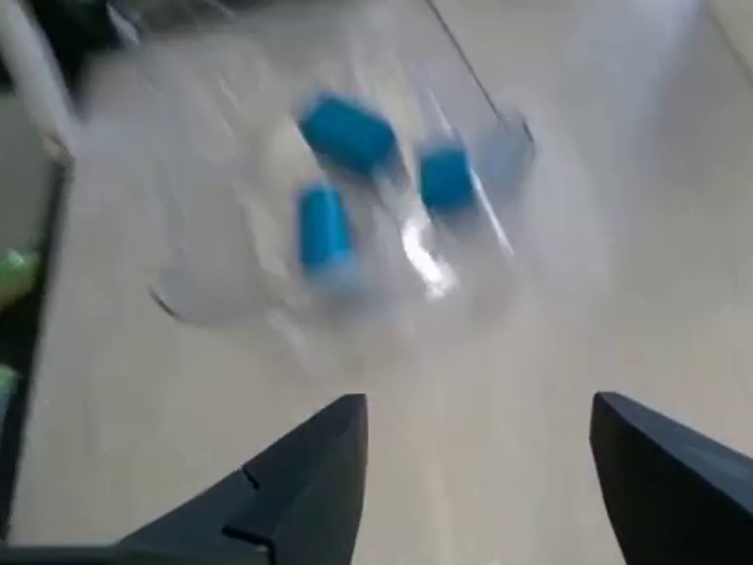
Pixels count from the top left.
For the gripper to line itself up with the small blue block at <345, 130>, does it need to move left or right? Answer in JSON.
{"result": "left"}
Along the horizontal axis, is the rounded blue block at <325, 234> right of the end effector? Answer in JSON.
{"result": false}
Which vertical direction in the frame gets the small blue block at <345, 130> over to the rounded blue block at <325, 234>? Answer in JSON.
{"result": "down"}
